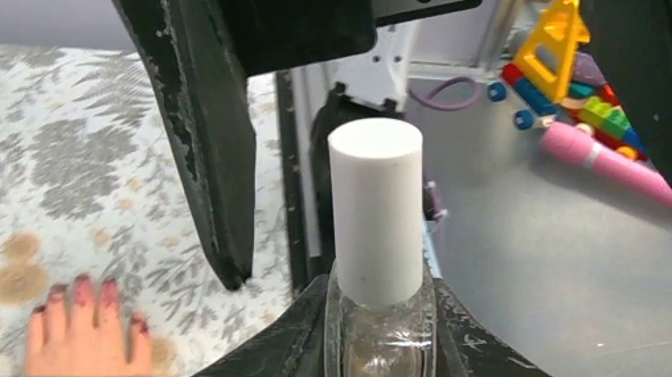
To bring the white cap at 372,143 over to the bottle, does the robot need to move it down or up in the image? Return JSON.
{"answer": "down"}
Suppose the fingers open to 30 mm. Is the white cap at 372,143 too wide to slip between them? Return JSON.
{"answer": false}
